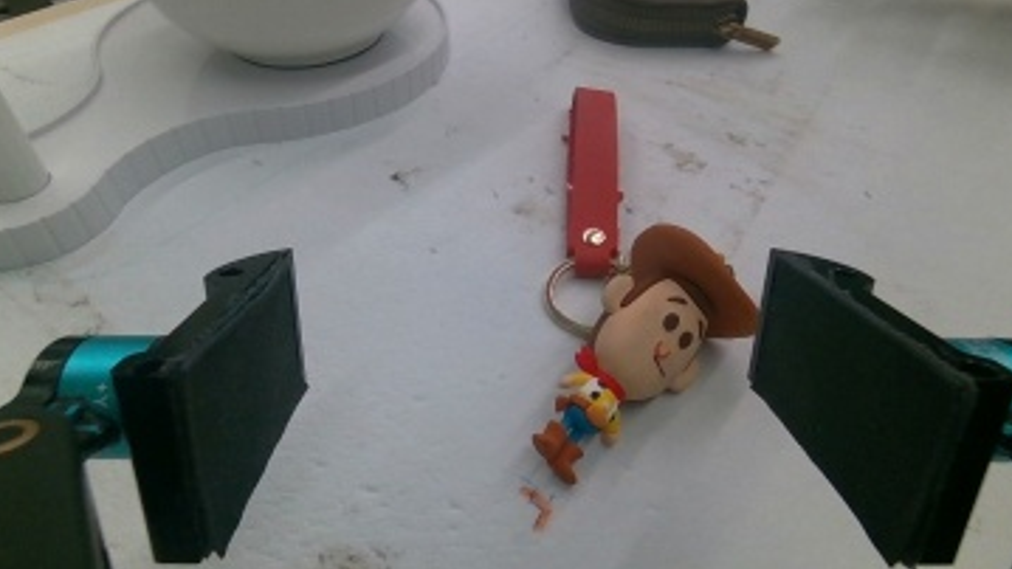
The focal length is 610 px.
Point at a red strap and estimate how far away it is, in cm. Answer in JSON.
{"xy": [590, 229], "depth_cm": 20.6}
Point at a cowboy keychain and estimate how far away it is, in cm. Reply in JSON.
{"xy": [677, 302], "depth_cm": 16.2}
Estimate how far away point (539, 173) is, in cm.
24.1
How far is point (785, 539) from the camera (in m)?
0.14
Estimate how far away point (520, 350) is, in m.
0.18
